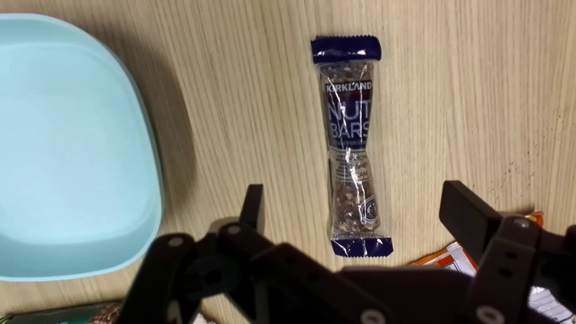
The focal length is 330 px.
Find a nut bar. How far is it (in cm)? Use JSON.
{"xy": [350, 131], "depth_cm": 22.1}
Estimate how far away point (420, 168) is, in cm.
25.5
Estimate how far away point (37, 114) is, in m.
0.25
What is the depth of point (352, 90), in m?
0.21
